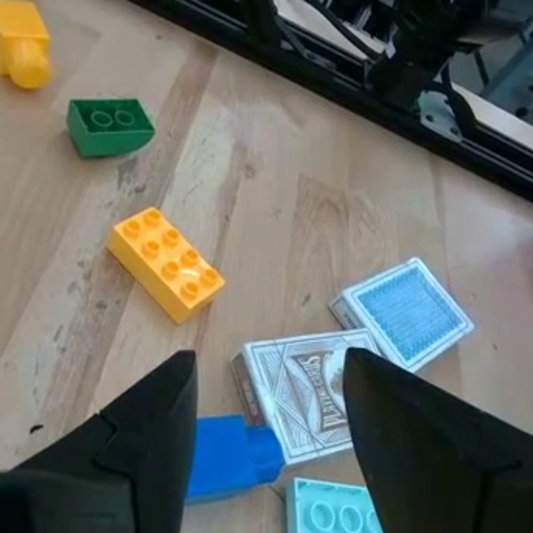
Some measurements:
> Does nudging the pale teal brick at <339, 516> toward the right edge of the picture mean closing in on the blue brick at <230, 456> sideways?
no
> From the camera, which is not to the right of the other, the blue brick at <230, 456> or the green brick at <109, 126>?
the green brick
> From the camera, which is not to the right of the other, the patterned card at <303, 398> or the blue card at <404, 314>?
the patterned card
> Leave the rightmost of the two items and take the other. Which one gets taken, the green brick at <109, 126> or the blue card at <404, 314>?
the green brick
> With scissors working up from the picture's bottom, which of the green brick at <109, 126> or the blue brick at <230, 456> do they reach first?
the blue brick
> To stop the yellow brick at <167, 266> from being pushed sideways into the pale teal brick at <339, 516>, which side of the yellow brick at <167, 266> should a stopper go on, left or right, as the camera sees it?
right
